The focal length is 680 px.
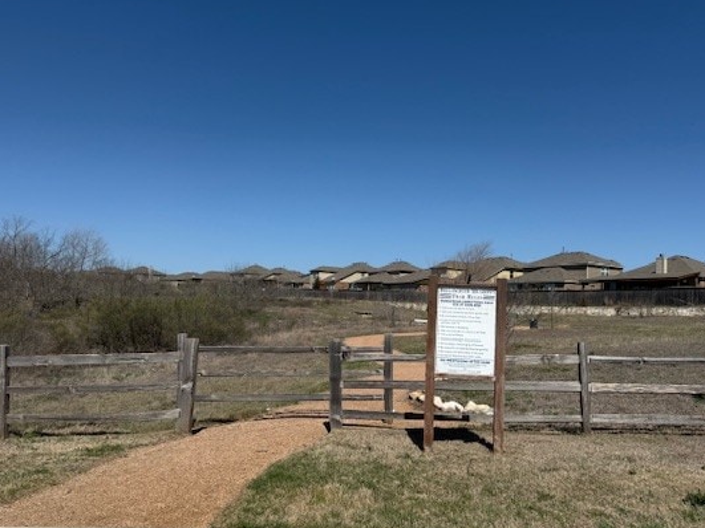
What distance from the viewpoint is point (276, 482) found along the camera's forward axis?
6.75m

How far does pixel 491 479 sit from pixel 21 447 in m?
6.62

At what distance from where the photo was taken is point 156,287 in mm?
51198

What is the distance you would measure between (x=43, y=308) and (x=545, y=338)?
2860 centimetres

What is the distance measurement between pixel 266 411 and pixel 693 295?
52.1 m

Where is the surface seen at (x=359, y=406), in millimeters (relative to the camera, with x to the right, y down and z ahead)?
(136, 2860, 13518)

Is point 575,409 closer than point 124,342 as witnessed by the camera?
Yes

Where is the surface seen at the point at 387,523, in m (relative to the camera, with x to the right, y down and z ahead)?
(0.29, 2.18, 5.64)

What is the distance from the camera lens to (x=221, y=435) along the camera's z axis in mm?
9367

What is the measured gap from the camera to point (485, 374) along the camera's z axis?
8309 mm

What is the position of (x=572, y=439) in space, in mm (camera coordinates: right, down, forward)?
(3030, 2420, 9152)

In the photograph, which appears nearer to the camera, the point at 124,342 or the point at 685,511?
the point at 685,511

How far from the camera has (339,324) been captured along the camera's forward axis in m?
47.0

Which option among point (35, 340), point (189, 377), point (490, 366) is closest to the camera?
point (490, 366)

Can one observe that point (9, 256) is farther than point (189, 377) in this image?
Yes

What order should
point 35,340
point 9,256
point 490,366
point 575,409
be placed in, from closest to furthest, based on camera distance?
point 490,366
point 575,409
point 35,340
point 9,256

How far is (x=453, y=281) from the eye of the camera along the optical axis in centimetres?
865

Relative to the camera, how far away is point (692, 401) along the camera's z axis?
12599 mm

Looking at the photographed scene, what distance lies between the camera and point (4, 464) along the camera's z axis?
27.1 feet

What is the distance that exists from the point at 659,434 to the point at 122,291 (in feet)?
138

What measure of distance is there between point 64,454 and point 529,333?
3017 cm

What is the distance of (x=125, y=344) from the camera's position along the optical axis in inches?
1050

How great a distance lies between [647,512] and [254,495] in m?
3.58
